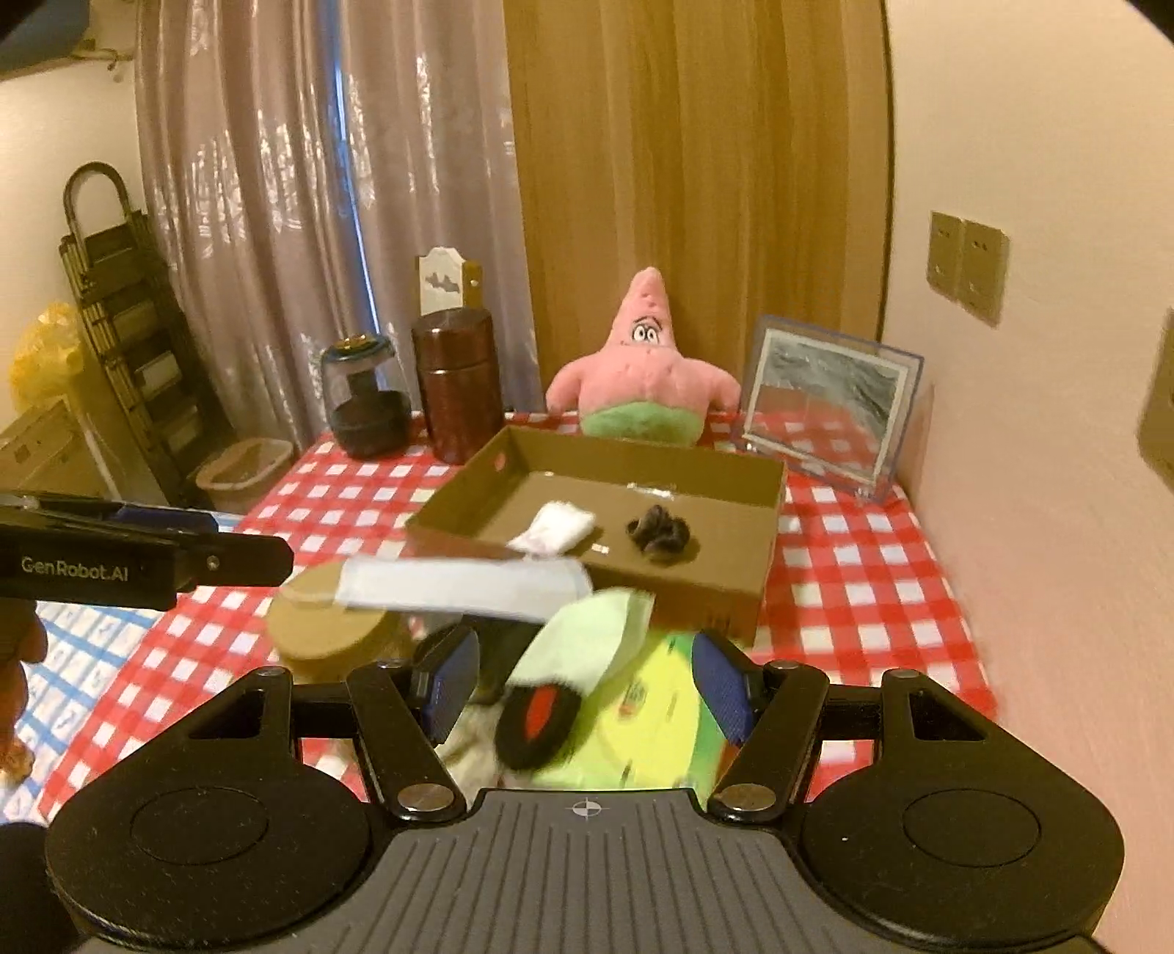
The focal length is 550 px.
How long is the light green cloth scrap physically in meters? About 0.094 meters.
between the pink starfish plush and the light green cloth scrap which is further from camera The pink starfish plush.
